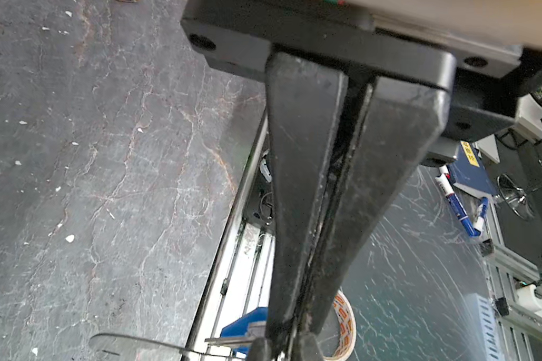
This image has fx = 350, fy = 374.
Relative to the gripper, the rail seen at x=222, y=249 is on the left.
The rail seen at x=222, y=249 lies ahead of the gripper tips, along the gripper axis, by 28.7cm.
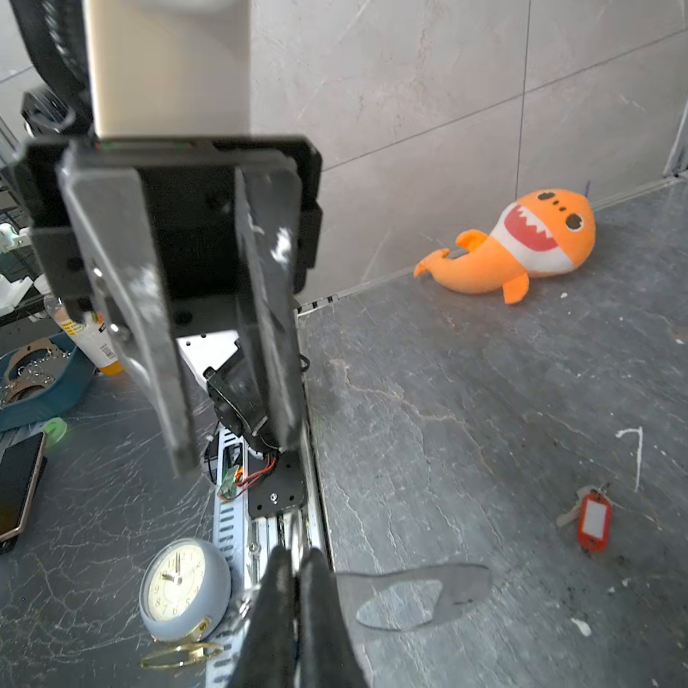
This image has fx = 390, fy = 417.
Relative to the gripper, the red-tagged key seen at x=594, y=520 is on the right.
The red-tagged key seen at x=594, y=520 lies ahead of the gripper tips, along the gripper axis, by 17.7cm.
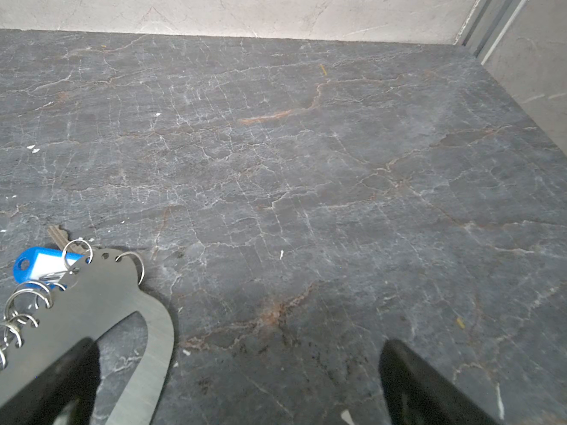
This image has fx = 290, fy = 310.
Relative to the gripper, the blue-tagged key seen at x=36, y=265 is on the left.
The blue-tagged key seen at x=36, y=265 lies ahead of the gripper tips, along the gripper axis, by 7.8cm.
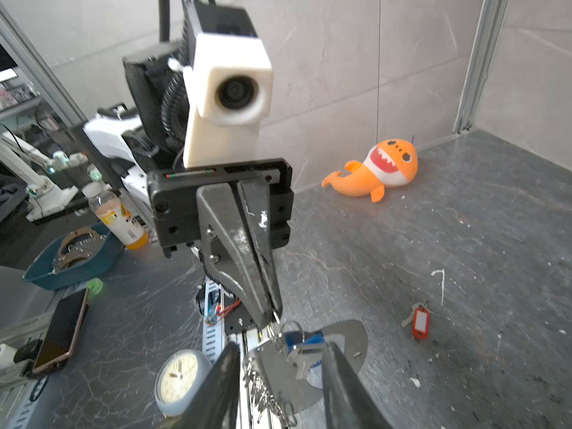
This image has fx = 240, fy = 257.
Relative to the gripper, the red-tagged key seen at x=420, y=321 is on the right.
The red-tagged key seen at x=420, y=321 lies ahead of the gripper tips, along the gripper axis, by 21.1cm.
